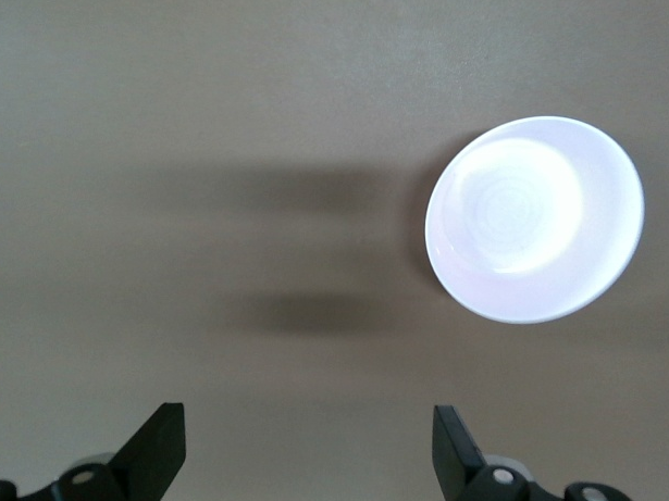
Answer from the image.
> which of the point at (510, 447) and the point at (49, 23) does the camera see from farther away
The point at (510, 447).
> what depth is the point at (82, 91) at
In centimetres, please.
About 28.1 centimetres.
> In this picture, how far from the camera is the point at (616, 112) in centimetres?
About 26.2 centimetres.
